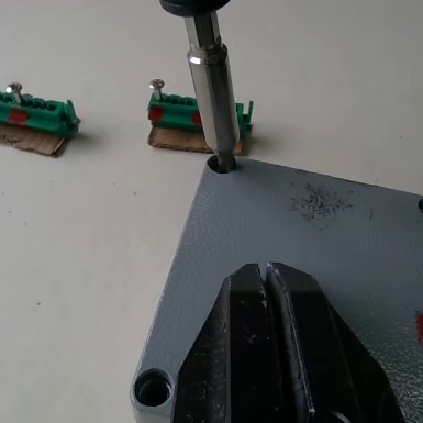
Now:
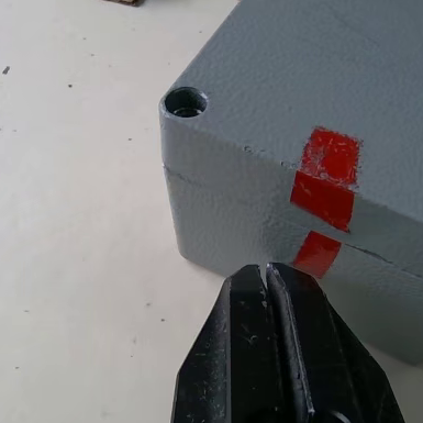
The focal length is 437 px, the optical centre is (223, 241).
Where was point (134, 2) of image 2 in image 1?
[54, 154]
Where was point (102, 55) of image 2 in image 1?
[21, 210]
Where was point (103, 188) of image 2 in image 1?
[14, 356]
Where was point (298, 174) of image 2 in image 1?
moved
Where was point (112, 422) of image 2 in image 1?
out of view
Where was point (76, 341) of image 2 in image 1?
out of view
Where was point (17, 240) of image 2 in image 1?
out of view
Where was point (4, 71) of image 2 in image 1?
out of view
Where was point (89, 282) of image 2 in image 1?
out of view
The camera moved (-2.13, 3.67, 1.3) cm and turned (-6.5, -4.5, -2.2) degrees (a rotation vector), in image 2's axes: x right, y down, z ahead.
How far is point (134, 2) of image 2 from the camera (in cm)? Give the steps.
Match in image 1: (54, 154)
Lens distortion: small
Without the rotation = (54, 154) rotated by (6.5, 4.5, 2.2) degrees = (92, 98)
Shift in y = 98 - 2 = 96 px
Pixels from centre = 98 - 241 = -143 px
Depth = (focal length * move down - pixels from centre * move ahead) / shift = (437 * 3.67 - (-143) * 1.3) / 96 = (1603.79 - (-185.9)) / 96 = 1789.69 / 96 = 18.6 cm
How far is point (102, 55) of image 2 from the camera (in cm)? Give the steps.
Match in image 1: (21, 210)
Lens distortion: small
Without the rotation = (21, 210) rotated by (6.5, 4.5, 2.2) degrees = (61, 154)
Shift in y = 154 - 55 = 99 px
Pixels from centre = 154 - 241 = -87 px
Depth = (focal length * move down - pixels from centre * move ahead) / shift = (437 * 3.67 - (-87) * 1.3) / 99 = (1603.79 - (-113.1)) / 99 = 1716.89 / 99 = 17.3 cm
